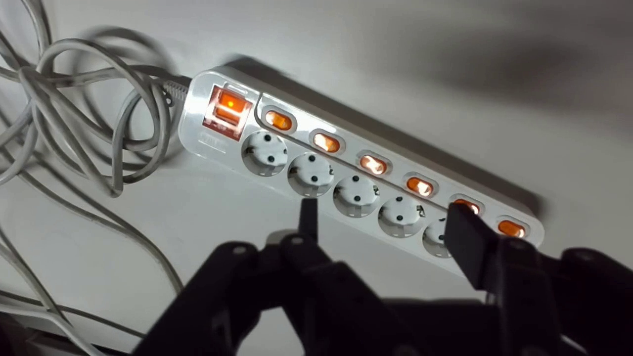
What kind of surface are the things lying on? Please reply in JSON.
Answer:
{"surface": "plain, smooth, light grey or whitish surface"}
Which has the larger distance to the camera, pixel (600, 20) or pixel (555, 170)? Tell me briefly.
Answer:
Pixel (555, 170) is deeper.
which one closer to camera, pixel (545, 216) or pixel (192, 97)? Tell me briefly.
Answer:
The closer one is pixel (192, 97).
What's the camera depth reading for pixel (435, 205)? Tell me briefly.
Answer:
Depth: 29.5 cm.
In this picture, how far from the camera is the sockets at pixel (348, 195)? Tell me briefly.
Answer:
Its depth is about 31.2 cm.
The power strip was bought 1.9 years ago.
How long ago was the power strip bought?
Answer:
The power strip was bought 1.9 years ago.
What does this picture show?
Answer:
A white power strip with a row of sockets and glowing orange switches lies beside a tangle of pale cable, with a dark gripper in the foreground.
